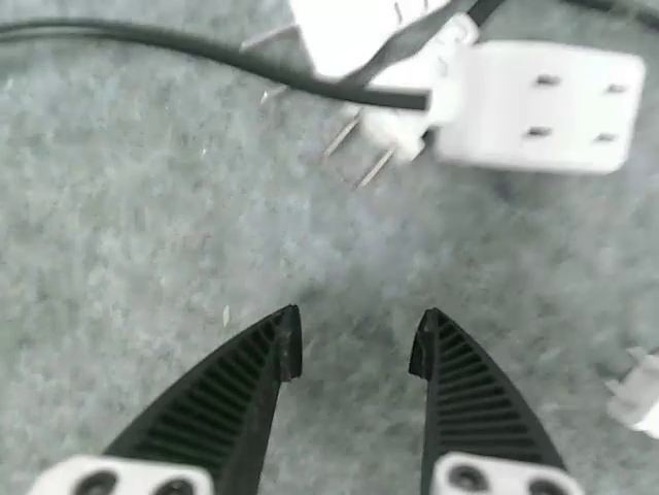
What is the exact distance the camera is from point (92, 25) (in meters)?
0.121

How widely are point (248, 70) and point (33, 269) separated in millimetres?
77

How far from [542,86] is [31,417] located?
160mm

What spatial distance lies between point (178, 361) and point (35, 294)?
0.131ft

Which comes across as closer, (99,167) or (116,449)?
(116,449)

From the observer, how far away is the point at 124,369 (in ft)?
0.409

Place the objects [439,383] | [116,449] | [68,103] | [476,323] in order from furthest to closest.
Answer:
[476,323]
[68,103]
[439,383]
[116,449]

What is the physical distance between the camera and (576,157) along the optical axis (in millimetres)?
128

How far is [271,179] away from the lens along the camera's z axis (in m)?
0.132

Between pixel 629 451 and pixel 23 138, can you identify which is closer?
pixel 23 138

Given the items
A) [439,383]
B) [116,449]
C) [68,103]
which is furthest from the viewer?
[68,103]

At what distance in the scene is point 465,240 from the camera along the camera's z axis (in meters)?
0.144

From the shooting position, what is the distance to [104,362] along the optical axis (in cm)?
12.4

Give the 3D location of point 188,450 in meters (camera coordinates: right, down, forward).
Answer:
(-0.026, 0.035, 0.081)

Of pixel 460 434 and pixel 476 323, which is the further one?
pixel 476 323

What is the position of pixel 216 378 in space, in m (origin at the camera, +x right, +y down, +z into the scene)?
(-0.026, 0.027, 0.098)

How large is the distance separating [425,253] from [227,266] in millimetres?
59

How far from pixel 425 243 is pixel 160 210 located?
0.077 m

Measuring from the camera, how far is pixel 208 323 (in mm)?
129

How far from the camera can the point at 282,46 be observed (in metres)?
0.131

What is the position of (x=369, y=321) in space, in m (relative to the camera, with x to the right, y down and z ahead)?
(0.009, 0.022, 0.139)

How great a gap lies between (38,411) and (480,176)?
14.0 cm

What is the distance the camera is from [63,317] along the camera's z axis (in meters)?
0.122
